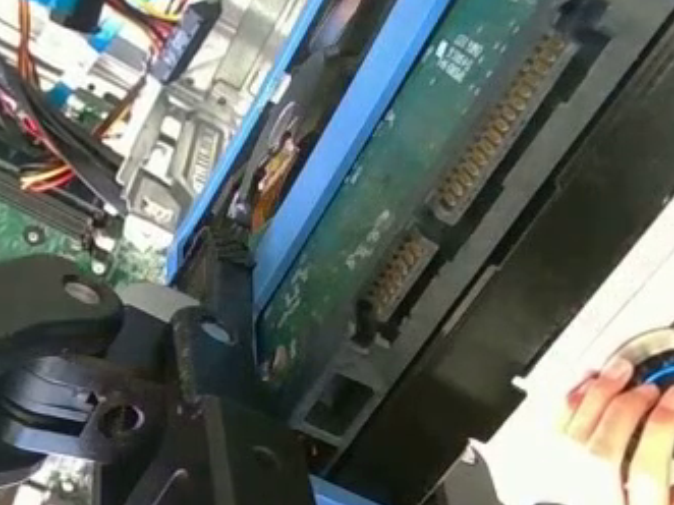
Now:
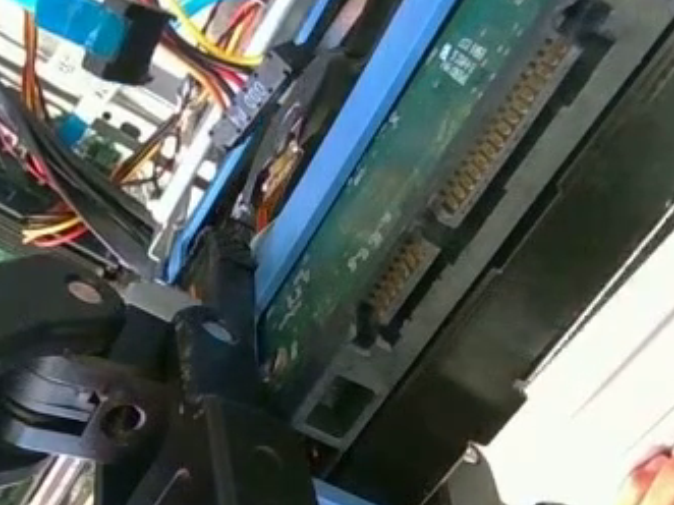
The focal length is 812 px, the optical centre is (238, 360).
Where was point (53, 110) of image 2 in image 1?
[45, 83]
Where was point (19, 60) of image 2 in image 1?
[15, 41]
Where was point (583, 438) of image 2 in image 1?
hidden
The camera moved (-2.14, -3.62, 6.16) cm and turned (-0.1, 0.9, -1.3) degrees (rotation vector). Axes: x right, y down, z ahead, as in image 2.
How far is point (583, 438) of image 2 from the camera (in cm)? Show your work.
Same point in image 1: hidden, so can't triangulate
Depth ≈ 43.5 cm
